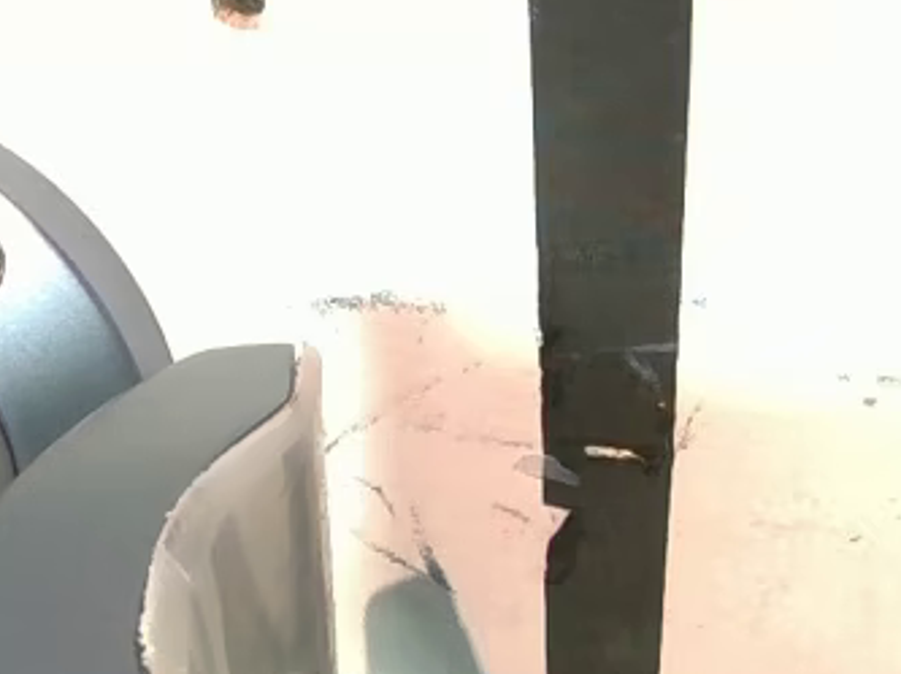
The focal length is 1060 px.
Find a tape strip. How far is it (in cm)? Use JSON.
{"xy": [615, 293], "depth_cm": 15.4}
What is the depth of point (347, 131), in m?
0.15
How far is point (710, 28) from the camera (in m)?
0.13
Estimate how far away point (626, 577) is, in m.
0.18
